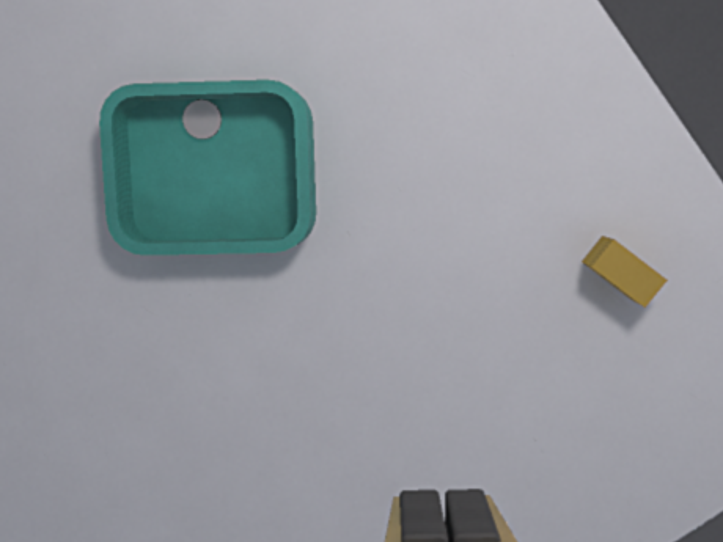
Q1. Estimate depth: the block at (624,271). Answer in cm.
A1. 39

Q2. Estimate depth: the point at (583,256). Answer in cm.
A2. 42

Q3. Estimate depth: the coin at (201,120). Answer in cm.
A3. 42

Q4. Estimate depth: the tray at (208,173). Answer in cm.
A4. 43

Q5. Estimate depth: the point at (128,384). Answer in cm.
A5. 45

